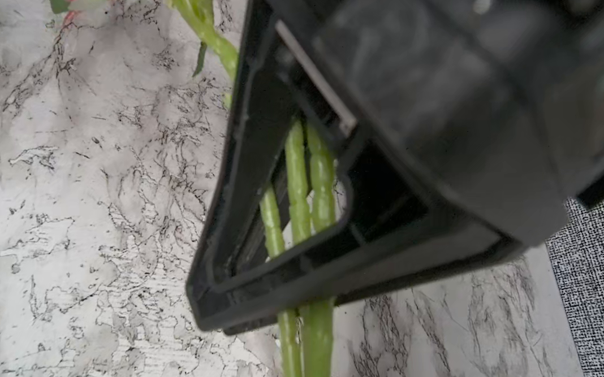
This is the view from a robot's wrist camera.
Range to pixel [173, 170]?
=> 13.2in
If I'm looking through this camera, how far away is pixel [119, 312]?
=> 10.6in
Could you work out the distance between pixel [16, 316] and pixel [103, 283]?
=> 2.0in
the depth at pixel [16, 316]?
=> 9.5in
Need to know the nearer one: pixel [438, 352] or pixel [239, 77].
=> pixel [239, 77]
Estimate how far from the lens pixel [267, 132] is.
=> 3.6in
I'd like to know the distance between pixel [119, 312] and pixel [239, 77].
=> 9.4in
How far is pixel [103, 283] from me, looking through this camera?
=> 10.7in
